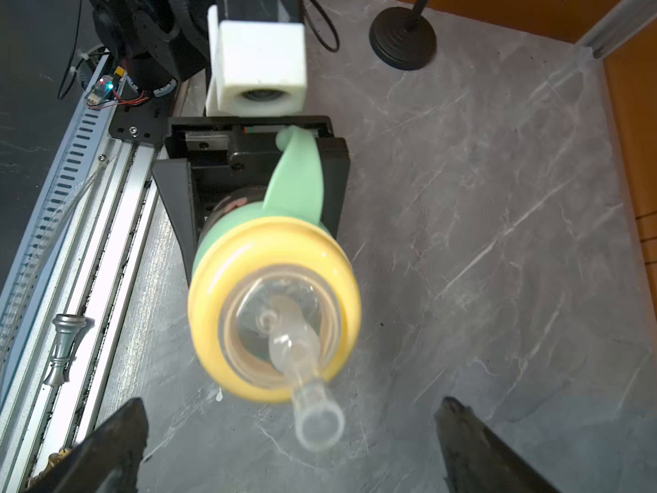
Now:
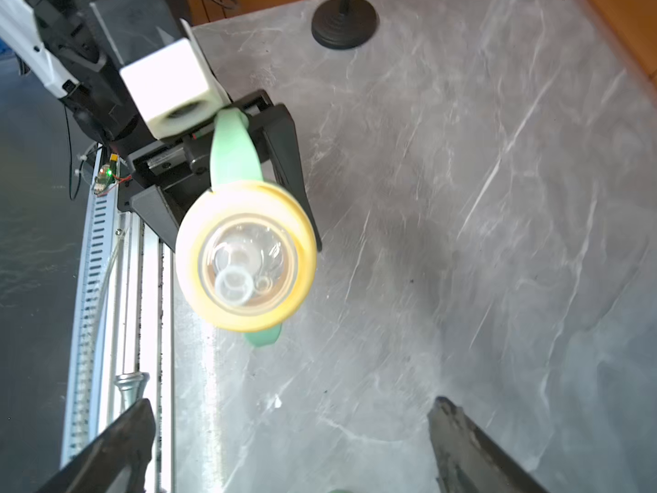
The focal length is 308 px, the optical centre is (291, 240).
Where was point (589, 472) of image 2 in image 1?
out of view
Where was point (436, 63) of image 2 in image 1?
[472, 122]
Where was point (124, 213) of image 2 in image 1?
[114, 139]
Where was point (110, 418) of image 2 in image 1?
[37, 354]
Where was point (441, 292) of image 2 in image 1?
[404, 344]
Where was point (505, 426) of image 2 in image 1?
[418, 483]
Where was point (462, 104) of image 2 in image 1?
[481, 173]
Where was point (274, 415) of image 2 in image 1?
[211, 406]
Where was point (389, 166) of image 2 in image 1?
[397, 205]
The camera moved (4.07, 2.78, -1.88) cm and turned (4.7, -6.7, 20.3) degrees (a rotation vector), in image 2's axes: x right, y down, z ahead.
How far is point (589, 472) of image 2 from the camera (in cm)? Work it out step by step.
Match in image 1: out of view, so can't triangulate
Depth by eye ≈ 30.1 cm
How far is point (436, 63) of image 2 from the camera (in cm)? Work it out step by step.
Match in image 1: (472, 122)
Lens distortion: small, but non-square pixels can throw off triangulation
Depth by eye ≈ 50.3 cm
